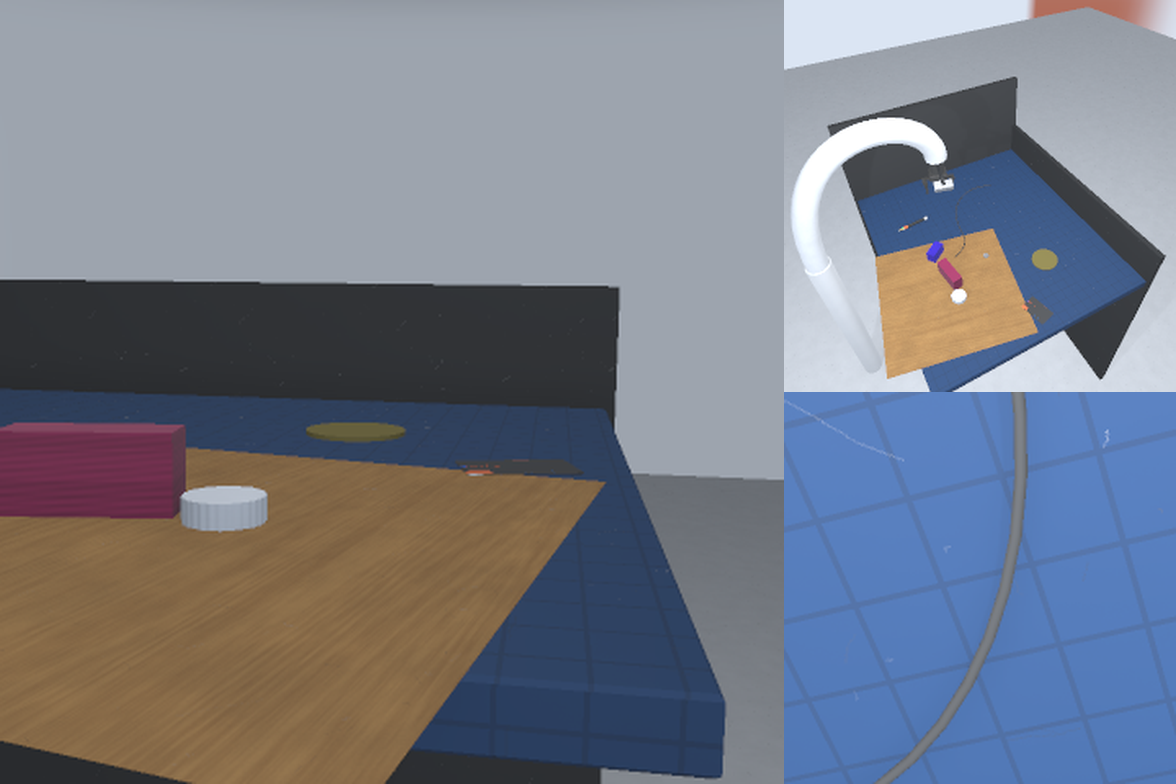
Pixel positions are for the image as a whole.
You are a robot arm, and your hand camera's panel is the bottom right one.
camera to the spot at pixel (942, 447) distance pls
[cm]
Estimated at 23.2 centimetres.
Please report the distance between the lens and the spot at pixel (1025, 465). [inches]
Depth: 8.9 inches.
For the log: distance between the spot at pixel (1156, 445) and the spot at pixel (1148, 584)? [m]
Approximately 0.048 metres.
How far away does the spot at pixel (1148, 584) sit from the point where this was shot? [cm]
It's roughly 23.8 centimetres from the lens.
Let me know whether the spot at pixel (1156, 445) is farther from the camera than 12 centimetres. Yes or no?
Yes
